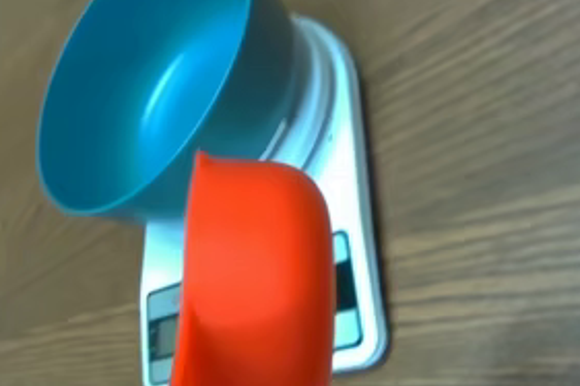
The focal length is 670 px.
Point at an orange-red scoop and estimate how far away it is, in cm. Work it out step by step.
Pixel: (252, 362)
Edges: (183, 303), (330, 319)
Size in pixels = sqrt((330 - 183)^2 + (319 - 303)^2) = 148 px
Actual size ≈ 2.9 cm
Depth = focal length * actual size / size in pixels = 670 * 2.9 / 148 = 13.1 cm
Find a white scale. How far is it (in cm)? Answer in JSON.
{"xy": [316, 143], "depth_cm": 34.5}
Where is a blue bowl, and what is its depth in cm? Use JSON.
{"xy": [170, 83], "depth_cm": 42.3}
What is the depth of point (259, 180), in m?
0.137
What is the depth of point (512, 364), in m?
0.264
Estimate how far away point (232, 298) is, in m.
0.123
